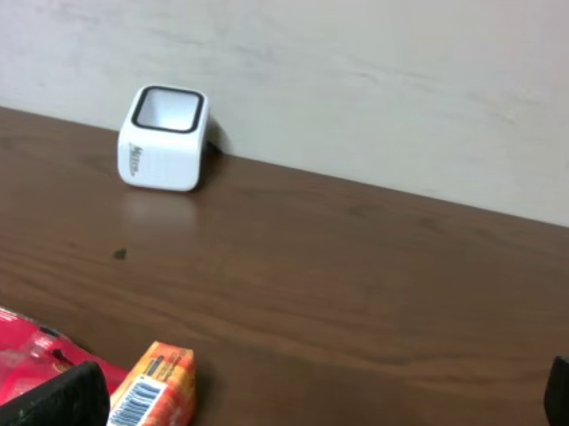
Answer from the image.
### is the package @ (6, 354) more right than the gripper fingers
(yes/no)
No

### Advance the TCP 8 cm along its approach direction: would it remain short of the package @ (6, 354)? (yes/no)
Yes

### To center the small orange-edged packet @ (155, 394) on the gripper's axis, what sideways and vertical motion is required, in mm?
82 mm left and 87 mm down

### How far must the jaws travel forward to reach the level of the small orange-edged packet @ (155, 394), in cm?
9.1 cm

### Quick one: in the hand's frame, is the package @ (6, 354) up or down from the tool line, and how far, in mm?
82 mm down

